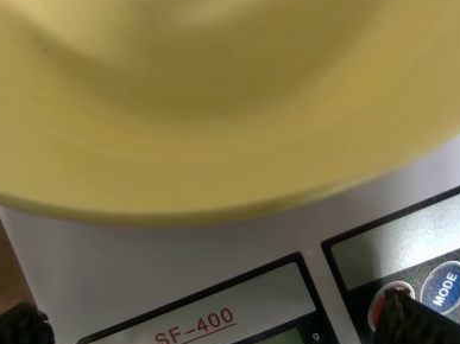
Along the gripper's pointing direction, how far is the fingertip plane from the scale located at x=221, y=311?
0.7 cm.
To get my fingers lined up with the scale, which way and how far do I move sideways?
0.3 cm right.
